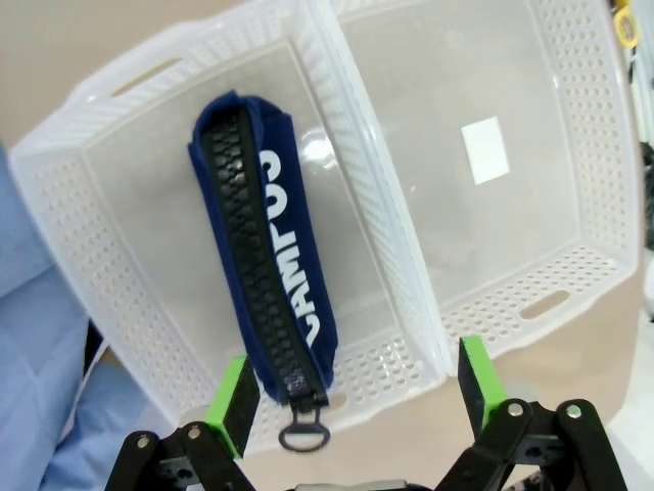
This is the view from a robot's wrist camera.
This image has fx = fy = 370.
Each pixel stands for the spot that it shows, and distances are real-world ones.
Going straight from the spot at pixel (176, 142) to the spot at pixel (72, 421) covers 33.4 cm.
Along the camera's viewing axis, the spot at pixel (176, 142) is 25.0 cm out.
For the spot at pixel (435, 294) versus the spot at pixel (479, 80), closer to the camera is the spot at pixel (479, 80).
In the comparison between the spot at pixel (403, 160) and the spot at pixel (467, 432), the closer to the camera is the spot at pixel (403, 160).
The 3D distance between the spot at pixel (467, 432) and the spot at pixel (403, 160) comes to 34.6 cm.
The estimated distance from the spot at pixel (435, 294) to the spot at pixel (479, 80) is 18.8 cm.
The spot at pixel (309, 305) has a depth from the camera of 28.4 cm.
